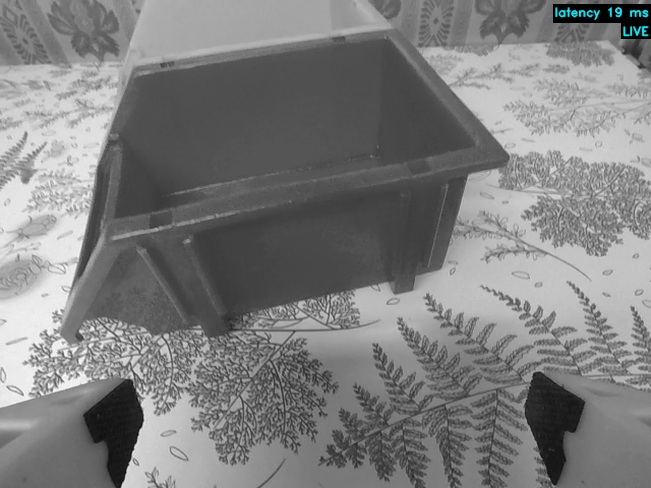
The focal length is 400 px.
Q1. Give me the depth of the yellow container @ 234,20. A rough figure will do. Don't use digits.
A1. Twelve inches.

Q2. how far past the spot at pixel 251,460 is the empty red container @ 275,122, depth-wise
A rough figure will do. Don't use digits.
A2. Three inches.

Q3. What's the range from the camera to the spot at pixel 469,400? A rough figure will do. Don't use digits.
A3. Six inches.

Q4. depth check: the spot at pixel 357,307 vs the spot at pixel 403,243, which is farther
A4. The spot at pixel 357,307.

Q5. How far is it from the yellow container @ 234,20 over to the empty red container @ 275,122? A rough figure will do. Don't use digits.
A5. Five inches.

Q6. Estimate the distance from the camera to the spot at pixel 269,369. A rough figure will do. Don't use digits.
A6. Seven inches.

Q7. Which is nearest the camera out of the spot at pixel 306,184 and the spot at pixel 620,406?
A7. The spot at pixel 620,406.

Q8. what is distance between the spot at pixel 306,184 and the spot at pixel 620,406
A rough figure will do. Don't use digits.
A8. Four inches.

